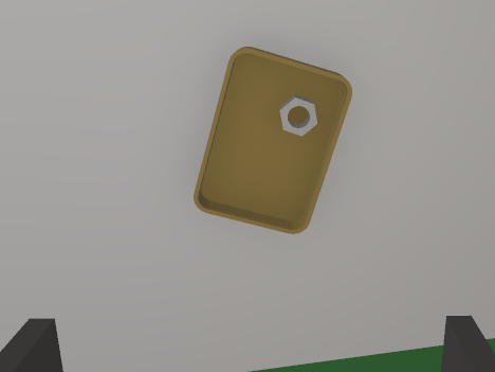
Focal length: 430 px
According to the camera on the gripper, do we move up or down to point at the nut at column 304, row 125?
up
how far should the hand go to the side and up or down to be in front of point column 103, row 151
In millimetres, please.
99 millimeters to the left, 7 millimeters up
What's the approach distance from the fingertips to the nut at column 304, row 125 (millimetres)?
140 millimeters
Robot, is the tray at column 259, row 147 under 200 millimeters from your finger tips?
yes
